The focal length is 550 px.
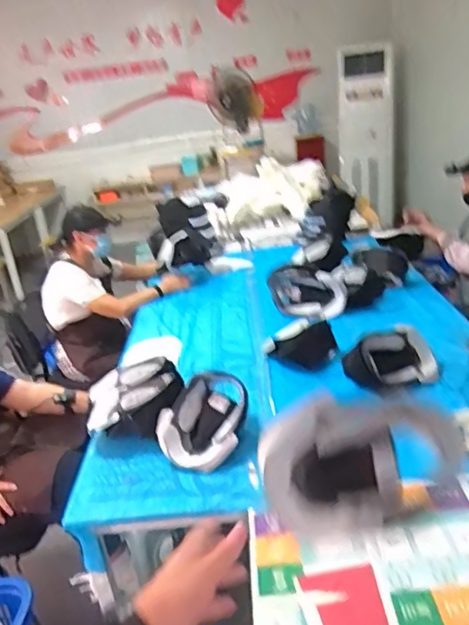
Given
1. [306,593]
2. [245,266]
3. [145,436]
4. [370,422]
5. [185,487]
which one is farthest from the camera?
[245,266]

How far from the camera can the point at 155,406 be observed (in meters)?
1.448

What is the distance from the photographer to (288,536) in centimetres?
109.4

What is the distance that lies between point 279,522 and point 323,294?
3.765 feet

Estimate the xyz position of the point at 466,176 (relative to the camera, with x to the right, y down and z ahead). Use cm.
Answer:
(97.3, -57.0, 233.6)

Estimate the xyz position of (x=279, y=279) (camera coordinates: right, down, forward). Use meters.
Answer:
(0.184, -0.134, 2.286)

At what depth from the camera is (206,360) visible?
6.290 feet

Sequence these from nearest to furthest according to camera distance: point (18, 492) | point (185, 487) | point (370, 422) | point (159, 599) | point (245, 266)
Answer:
point (159, 599)
point (370, 422)
point (185, 487)
point (18, 492)
point (245, 266)

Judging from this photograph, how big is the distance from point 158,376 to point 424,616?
2.969ft

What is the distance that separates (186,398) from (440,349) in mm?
856

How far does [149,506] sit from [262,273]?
1.616 meters

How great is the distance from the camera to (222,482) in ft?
4.247

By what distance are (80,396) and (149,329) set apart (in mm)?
439

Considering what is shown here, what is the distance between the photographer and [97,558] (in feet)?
4.454

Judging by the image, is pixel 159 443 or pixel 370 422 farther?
pixel 159 443

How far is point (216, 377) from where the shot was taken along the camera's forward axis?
4.847ft

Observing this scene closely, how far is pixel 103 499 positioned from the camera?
127.6 centimetres

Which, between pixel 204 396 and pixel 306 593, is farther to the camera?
pixel 204 396

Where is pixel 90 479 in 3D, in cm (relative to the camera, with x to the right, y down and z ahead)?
(-35.6, 41.3, 135.6)

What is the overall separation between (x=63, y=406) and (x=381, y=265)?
4.623ft

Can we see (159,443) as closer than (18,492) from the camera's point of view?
Yes

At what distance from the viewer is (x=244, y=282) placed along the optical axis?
2.741m

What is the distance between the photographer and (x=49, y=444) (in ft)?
5.654
